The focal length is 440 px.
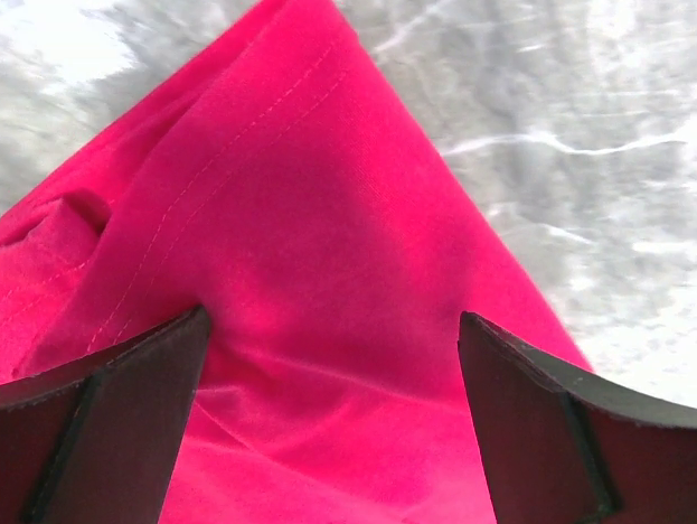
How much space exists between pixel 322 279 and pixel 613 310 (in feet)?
0.442

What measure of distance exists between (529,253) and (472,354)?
5.6 cm

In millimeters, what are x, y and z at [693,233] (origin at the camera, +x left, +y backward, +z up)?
(-140, -176, 12)

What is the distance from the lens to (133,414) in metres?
0.099

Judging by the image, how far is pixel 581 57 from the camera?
0.131 metres

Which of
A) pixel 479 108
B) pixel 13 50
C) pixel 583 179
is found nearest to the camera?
pixel 13 50

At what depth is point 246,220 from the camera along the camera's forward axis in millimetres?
132

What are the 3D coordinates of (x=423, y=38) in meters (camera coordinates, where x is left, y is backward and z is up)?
(-0.021, -0.120, 0.061)

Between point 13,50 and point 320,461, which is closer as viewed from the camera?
point 13,50

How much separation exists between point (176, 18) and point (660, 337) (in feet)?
0.777

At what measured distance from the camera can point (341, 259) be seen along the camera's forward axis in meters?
0.142

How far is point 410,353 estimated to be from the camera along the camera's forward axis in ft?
0.526

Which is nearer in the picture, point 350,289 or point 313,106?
point 313,106

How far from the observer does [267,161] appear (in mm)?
126

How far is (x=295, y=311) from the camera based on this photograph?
0.147 metres

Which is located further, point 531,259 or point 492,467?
point 531,259

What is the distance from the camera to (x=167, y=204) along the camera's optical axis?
125mm

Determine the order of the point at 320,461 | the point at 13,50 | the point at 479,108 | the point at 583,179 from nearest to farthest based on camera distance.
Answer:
the point at 13,50, the point at 479,108, the point at 583,179, the point at 320,461

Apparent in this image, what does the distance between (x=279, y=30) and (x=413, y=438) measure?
0.513 feet

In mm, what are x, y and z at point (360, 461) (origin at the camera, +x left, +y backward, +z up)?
(-5, -181, -83)

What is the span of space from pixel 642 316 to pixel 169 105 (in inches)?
8.25

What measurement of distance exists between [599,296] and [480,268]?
68 millimetres

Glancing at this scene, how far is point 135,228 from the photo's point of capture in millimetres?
126
